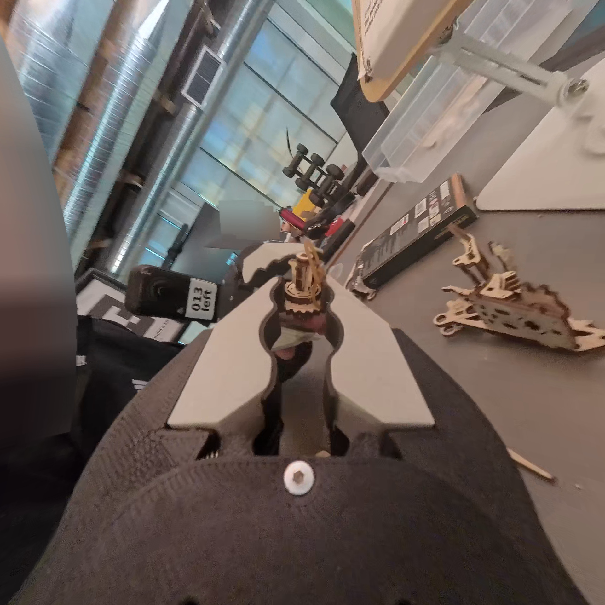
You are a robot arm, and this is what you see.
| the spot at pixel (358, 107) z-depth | 1.40 meters |
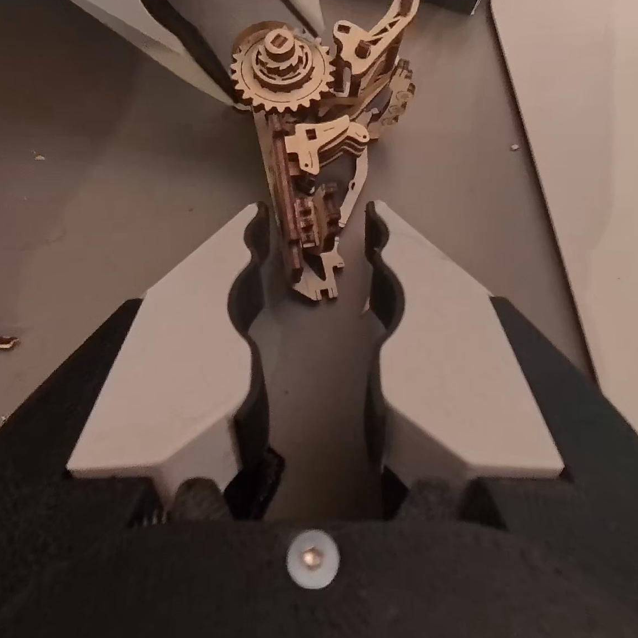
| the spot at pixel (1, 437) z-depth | 0.07 meters |
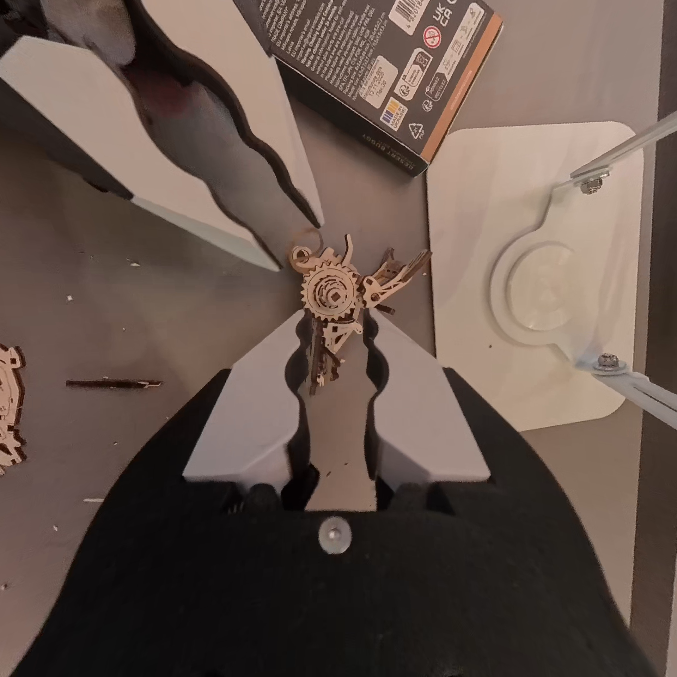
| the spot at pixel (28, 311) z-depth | 0.18 meters |
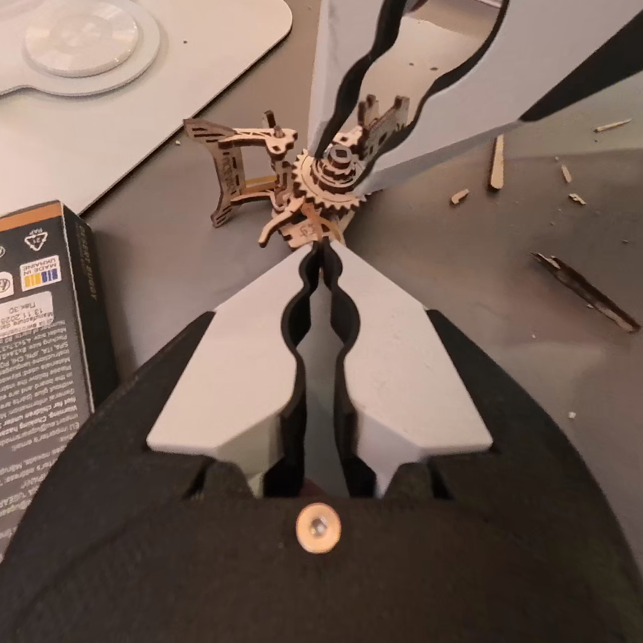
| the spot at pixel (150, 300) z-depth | 0.17 meters |
